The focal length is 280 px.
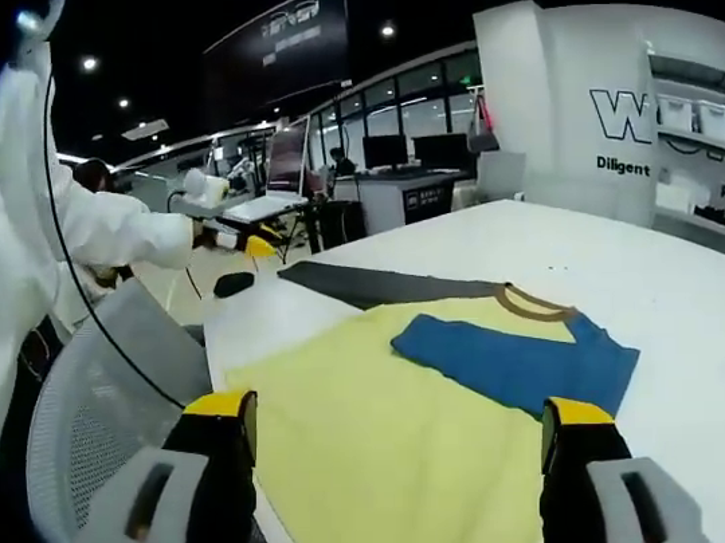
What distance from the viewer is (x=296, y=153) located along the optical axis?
75.8 cm

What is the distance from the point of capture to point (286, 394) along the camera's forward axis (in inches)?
11.41

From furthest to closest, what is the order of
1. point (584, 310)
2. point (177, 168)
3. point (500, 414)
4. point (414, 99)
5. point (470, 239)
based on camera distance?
point (177, 168), point (414, 99), point (470, 239), point (584, 310), point (500, 414)

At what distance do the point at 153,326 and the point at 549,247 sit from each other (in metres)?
0.77

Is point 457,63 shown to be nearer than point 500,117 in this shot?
No

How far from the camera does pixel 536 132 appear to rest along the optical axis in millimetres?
1897

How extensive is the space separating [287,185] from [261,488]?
78.5 centimetres

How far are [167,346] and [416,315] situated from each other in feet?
1.16

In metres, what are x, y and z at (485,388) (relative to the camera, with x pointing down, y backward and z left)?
(0.120, -0.252, -0.123)

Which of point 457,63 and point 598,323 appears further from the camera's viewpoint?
point 457,63

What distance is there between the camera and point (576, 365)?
23.7cm

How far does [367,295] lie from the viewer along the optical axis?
1.580 ft

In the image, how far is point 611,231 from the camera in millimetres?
605

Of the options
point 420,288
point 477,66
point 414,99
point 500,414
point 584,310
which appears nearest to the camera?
point 500,414

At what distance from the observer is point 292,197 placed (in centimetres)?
78.9

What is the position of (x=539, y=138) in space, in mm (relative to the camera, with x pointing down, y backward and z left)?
(-1161, -1904, -1497)

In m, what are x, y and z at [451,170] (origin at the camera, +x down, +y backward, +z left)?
(-0.931, -2.402, -0.809)

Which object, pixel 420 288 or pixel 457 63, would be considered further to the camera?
pixel 457 63

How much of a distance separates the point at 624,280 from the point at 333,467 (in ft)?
1.85

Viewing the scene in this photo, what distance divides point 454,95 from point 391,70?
4.285 ft

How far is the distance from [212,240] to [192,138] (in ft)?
20.16

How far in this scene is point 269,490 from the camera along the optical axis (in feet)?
0.59

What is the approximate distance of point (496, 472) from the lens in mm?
165
